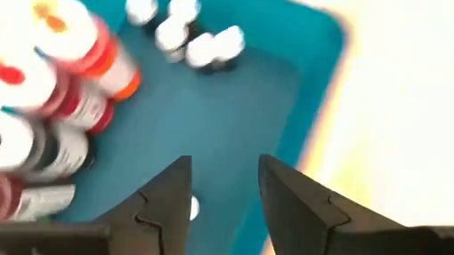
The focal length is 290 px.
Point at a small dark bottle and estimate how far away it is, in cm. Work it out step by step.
Pixel: (30, 147)
Endpoints: (15, 173), (25, 117)
Span in pixels = √((25 − 15)² + (173 − 117)²) = 57 px
True span ≈ 3.2 cm
Distance from the camera = focal length × true span ÷ span in pixels = 290 × 3.2 ÷ 57 = 16.3 cm
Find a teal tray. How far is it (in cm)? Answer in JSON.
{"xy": [223, 117], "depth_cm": 23.8}
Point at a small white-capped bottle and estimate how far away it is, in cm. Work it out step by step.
Pixel: (173, 32)
Endpoints: (161, 49), (187, 29)
Span in pixels = √((187 − 161)² + (49 − 29)²) = 33 px
True span ≈ 2.5 cm
Distance from the camera = focal length × true span ÷ span in pixels = 290 × 2.5 ÷ 33 = 22.0 cm
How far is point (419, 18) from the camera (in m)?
0.241
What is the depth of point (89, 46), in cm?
16.5
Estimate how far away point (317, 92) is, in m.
0.191
